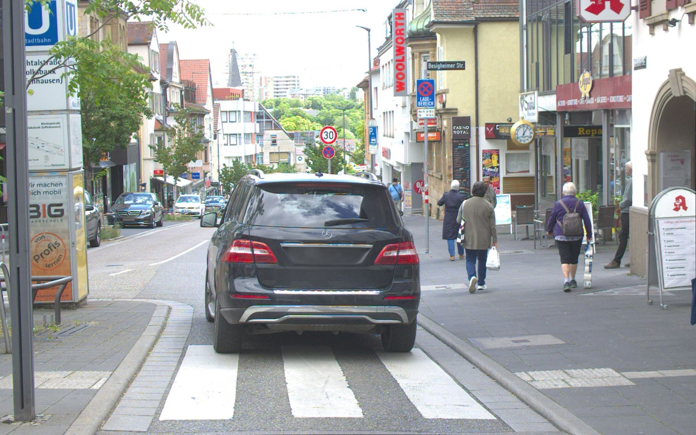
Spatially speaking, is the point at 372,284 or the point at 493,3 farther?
the point at 493,3

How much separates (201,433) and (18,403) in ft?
5.56

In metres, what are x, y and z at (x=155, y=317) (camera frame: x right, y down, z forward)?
(-2.32, 1.27, 15.16)

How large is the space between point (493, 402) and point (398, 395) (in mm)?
771

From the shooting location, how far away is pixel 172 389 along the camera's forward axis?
9865 millimetres

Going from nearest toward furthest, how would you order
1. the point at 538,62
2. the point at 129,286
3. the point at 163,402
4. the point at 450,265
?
the point at 163,402, the point at 129,286, the point at 450,265, the point at 538,62

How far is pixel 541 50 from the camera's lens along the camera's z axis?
4548 cm

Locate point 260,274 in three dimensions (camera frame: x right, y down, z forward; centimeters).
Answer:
(-74, 53, 1085)

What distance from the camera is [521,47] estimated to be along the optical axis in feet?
149

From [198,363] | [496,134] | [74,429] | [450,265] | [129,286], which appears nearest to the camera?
[74,429]

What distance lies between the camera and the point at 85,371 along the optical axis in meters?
10.6

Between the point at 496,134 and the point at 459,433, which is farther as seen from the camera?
the point at 496,134

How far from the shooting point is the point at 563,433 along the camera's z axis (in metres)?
8.19

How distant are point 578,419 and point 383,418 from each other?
134 cm

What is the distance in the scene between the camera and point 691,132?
17.8 metres

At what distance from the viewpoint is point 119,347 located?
40.0 ft

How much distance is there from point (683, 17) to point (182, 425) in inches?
435

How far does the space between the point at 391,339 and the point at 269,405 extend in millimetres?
2848

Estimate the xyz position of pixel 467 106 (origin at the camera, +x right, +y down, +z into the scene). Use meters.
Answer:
(4.48, -3.88, 45.55)

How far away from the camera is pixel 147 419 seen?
8.64 metres

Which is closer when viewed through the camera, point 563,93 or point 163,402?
point 163,402

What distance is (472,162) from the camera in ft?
149

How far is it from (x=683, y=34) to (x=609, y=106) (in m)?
12.1
